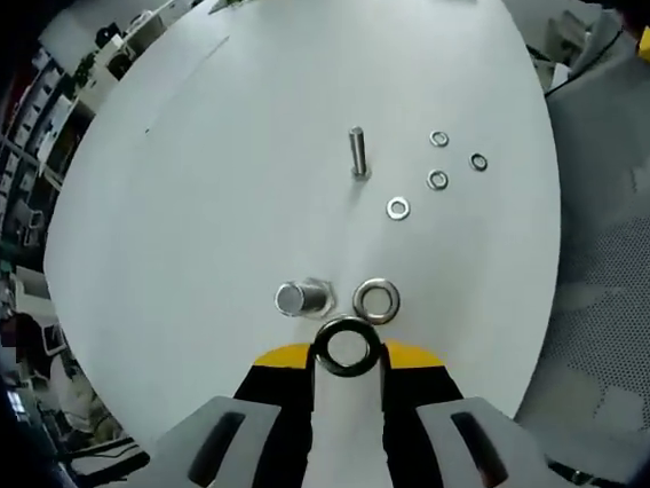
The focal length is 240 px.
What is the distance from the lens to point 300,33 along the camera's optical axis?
283 millimetres

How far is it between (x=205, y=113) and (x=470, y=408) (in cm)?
38.1

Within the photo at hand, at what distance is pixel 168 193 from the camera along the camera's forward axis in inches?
9.89

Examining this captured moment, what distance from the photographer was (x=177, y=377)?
20.1 centimetres

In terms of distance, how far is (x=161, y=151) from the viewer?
0.275 meters

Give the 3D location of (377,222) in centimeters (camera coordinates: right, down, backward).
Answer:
(4.2, -1.7, -19.5)

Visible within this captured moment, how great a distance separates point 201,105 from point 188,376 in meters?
0.348

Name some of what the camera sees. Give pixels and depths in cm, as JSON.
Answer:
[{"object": "large stud", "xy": [302, 297], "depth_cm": 12.8}, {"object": "table", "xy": [214, 164], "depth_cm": 24.3}]

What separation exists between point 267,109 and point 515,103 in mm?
306

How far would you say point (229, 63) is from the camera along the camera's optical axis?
296 millimetres

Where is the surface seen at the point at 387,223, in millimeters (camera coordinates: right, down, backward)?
(51, -16, -193)

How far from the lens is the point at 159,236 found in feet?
0.790

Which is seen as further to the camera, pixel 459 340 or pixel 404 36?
pixel 404 36

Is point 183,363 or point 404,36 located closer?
point 183,363

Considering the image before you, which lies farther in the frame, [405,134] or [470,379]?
[405,134]

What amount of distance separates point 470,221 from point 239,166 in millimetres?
229

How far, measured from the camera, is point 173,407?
7.68 inches

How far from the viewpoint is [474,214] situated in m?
0.179
